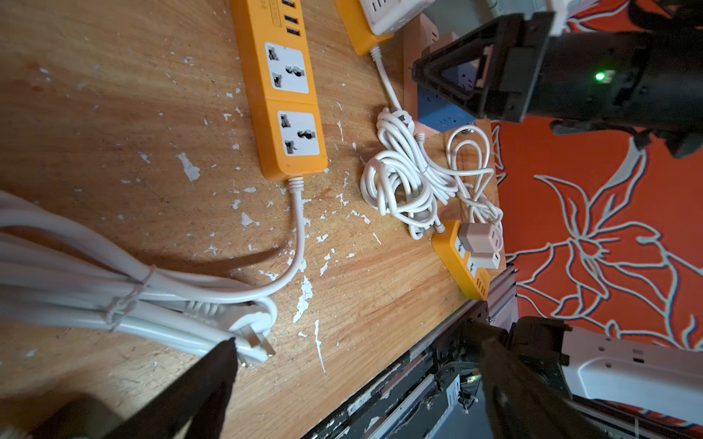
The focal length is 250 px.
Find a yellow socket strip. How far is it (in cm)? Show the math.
Pixel: (269, 26)
Opposite edges: (246, 92), (313, 81)
Size in the image = sqrt((313 - 246)^2 + (92 - 81)^2) = 68 px
Actual size: about 5.4 cm
Distance from the camera = focal length * actual size / size in the image = 250 * 5.4 / 68 = 19.9 cm
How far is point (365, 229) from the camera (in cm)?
28.4
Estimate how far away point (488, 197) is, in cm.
52.8
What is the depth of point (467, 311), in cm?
43.6
